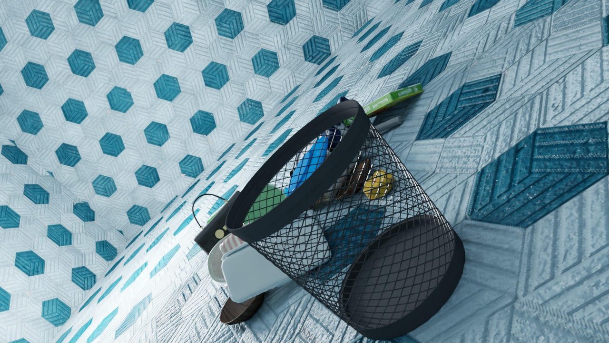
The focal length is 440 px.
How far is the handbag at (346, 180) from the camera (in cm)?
100.7
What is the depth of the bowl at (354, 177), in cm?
91.5
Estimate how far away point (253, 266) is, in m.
0.797
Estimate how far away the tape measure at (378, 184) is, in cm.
82.5
